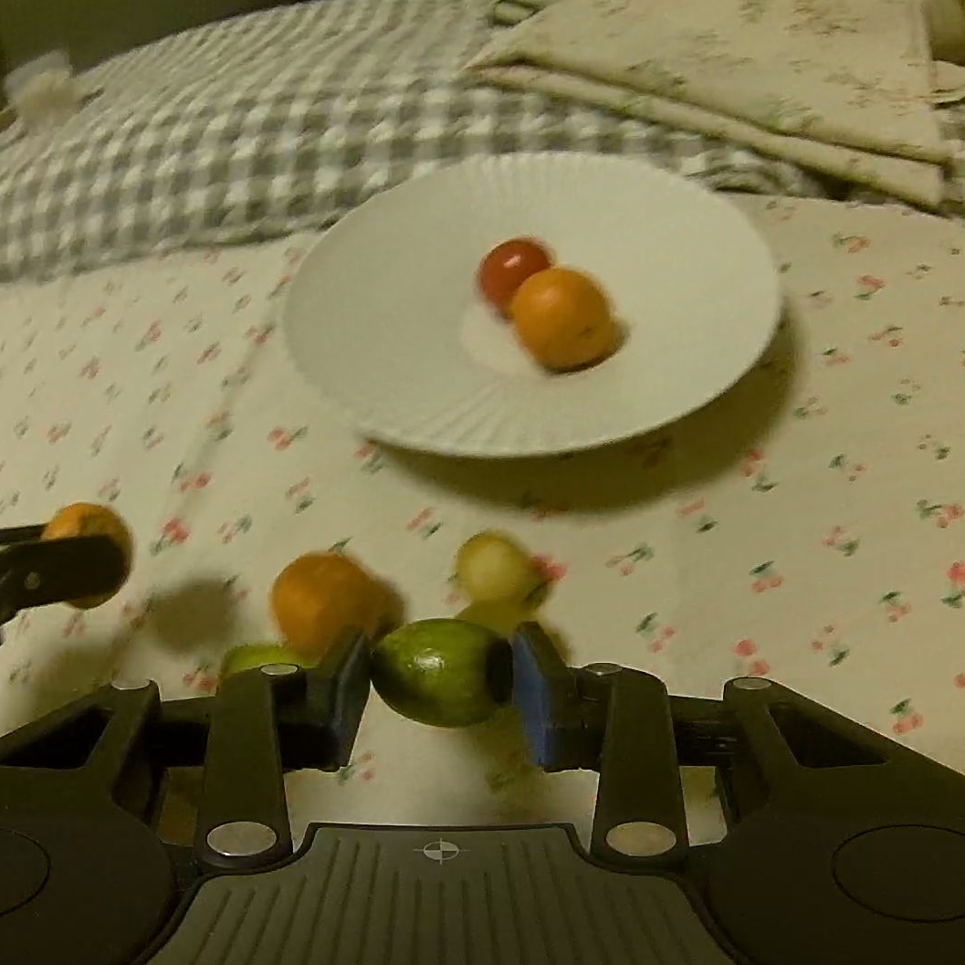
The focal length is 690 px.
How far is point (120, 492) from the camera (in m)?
0.29
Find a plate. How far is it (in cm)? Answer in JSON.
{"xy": [388, 324], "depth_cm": 30.4}
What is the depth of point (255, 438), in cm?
29.6
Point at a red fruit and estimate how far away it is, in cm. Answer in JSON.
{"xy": [515, 258], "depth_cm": 28.8}
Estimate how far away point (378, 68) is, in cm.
42.9
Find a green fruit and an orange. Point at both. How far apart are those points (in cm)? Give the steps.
Green fruit: pixel (439, 671), depth ≈ 13.1 cm
Orange: pixel (566, 329), depth ≈ 26.2 cm
Gap in the image plane ≈ 10.8 cm
Depth gap = 26.2 - 13.1 = 13.1 cm
Total distance = √(gap in the image plane² + depth gap²) = √(10.8² + 13.1²) = 17.0 cm
